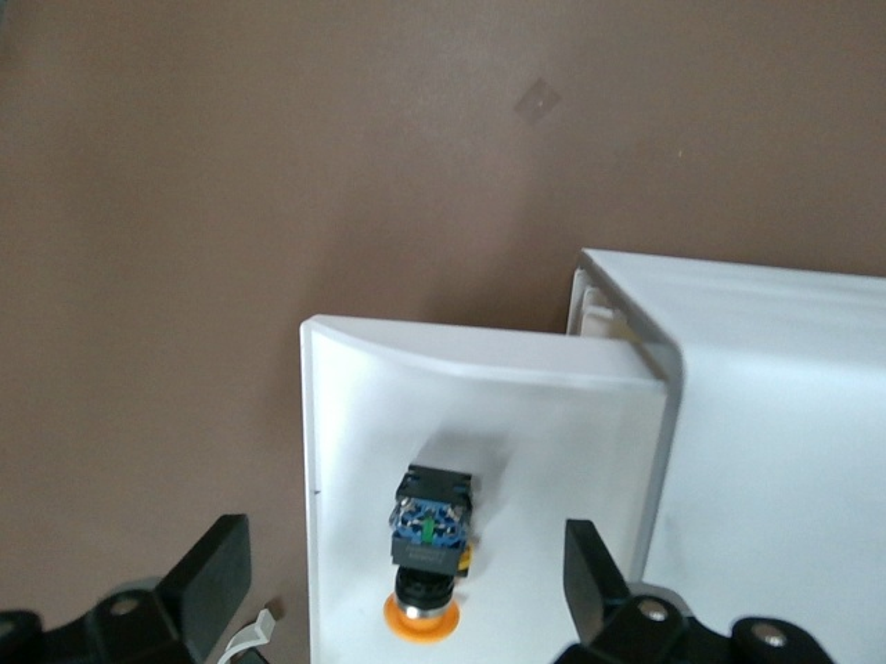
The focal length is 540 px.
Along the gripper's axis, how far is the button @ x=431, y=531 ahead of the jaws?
It's 8.3 centimetres.
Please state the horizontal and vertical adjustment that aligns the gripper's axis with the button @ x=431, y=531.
Move the gripper 0.4 centimetres to the right and 4.3 centimetres down.
